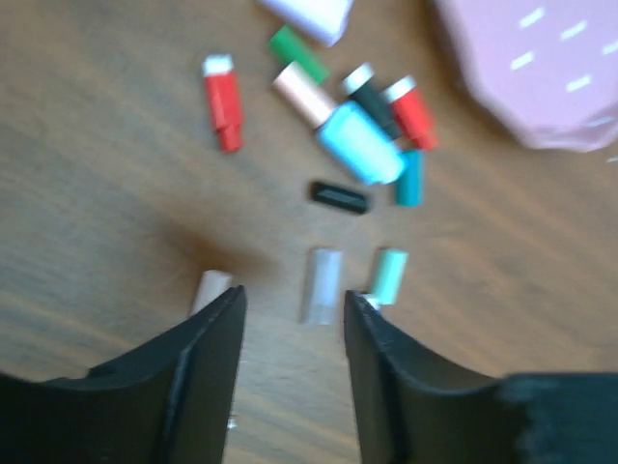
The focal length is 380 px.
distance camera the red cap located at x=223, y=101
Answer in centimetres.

16.6 centimeters

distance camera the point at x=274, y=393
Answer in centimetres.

20.6 centimeters

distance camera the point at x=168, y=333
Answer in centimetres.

9.7 centimeters

